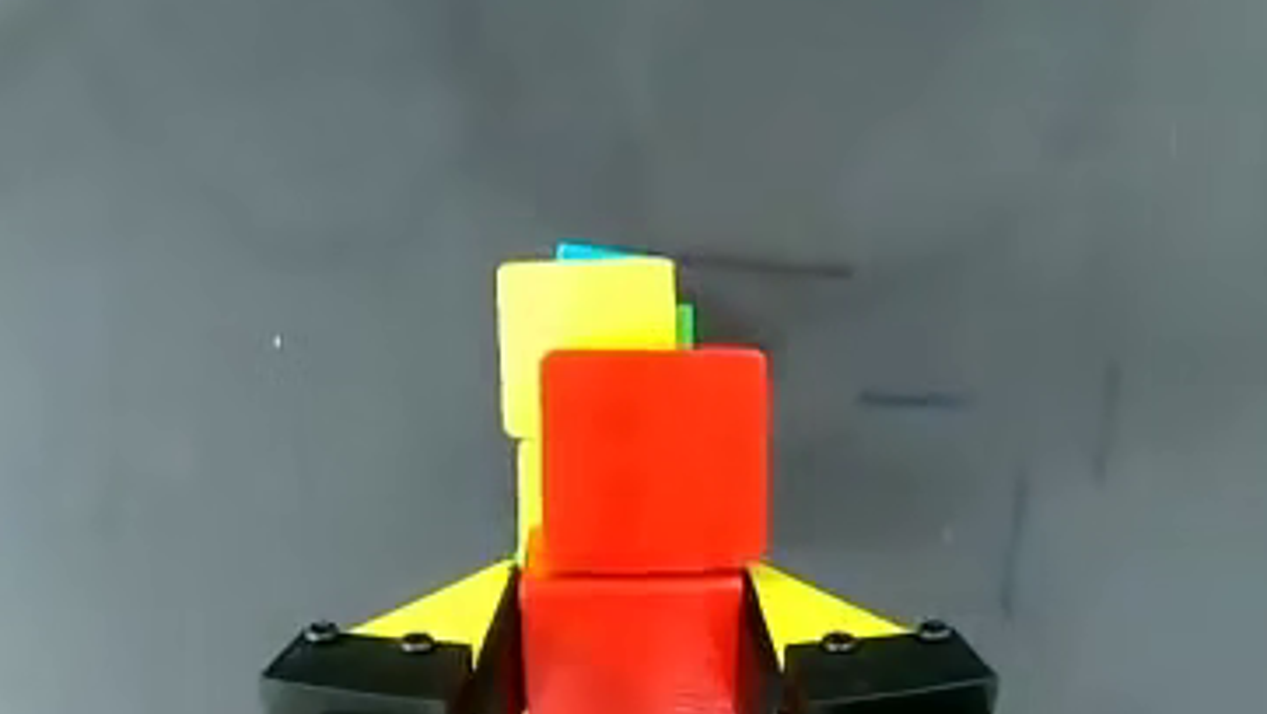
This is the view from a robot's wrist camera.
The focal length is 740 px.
Q1. How wide should I open the fingers to get around the red cube at 652,435, in millimetres? A rough figure will do. Reply in plain English.
A1. A grasp on the red cube at 652,435 requires a jaw opening of about 29 mm.

Q2. Tell me the distance between the camera and the topmost yellow cube at 551,302. Use millimetres. A rough figure will do. Reply in plain English.
A2. In this image, the depth of the topmost yellow cube at 551,302 is roughly 126 mm.

Q3. How far is the red cube at 652,435 from me, looking through this camera, in millimetres? A rough figure will do. Reply in plain English.
A3. The depth of the red cube at 652,435 is 96 mm.

Q4. How far do you reckon the topmost yellow cube at 551,302 is from the red cube at 652,435, in millimetres? A rough figure will do. Reply in plain English.
A4. Straight-line distance, the topmost yellow cube at 551,302 to the red cube at 652,435: 39 mm.

